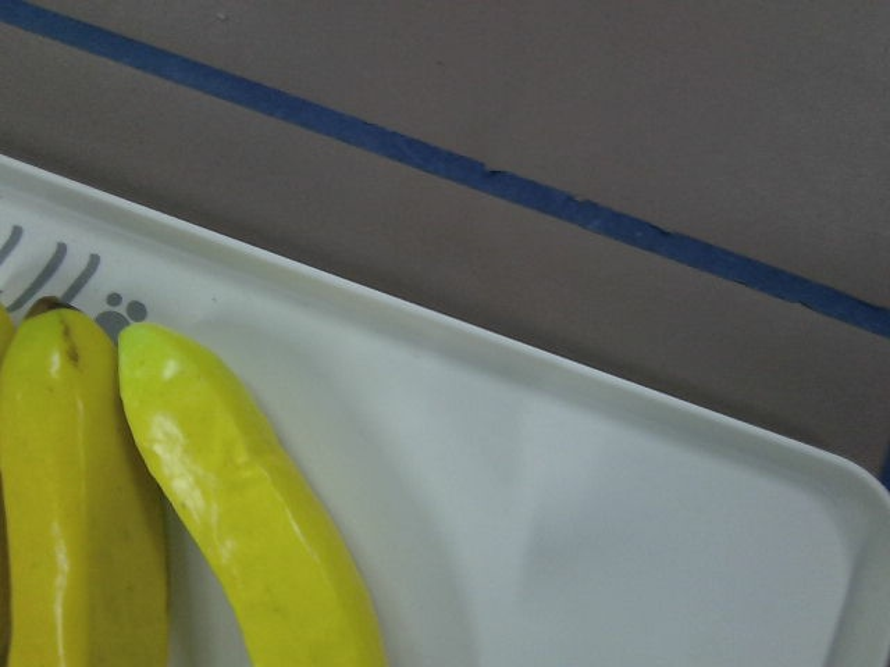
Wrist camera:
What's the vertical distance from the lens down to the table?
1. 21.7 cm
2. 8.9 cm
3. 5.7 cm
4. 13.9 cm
1
